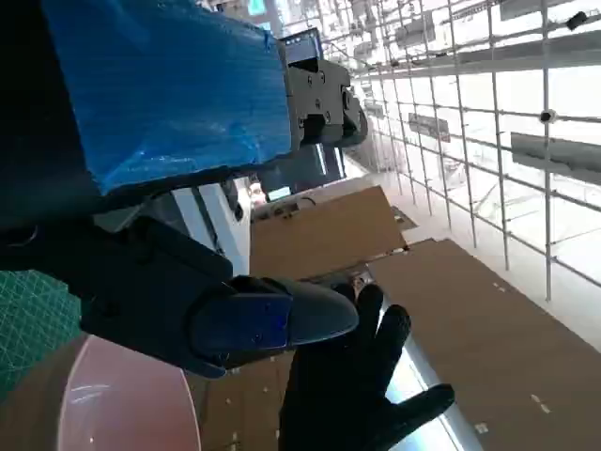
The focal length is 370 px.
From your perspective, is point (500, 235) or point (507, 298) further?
point (500, 235)

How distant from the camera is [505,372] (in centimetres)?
211.7

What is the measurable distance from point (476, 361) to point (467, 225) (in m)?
2.109

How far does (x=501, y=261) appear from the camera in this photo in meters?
3.316

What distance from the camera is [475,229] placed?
3803 mm

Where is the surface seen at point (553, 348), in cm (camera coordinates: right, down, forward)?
(152.5, 72.1, 218.6)

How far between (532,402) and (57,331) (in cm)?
231.5

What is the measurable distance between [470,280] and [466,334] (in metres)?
0.583

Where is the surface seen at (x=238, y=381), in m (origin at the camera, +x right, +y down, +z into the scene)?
(-0.415, 1.044, 2.488)

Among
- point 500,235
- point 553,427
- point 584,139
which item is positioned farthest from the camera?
point 500,235

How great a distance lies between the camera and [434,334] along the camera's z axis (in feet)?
8.211

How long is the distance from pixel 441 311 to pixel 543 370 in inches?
28.09

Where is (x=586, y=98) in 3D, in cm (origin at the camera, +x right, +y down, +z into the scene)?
(187.9, -84.9, 238.7)

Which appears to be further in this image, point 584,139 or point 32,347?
point 584,139

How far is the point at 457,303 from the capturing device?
269.4 cm

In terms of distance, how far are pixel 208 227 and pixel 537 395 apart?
196.2 cm

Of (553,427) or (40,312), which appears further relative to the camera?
(553,427)

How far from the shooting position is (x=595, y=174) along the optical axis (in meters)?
2.484

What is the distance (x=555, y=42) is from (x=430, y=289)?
1907 millimetres

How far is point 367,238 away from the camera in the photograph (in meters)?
3.425

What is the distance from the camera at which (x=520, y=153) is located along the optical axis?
3103 millimetres

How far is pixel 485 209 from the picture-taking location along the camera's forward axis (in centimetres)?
379.6

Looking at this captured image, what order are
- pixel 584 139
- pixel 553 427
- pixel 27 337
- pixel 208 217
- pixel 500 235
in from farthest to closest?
1. pixel 500 235
2. pixel 584 139
3. pixel 553 427
4. pixel 208 217
5. pixel 27 337
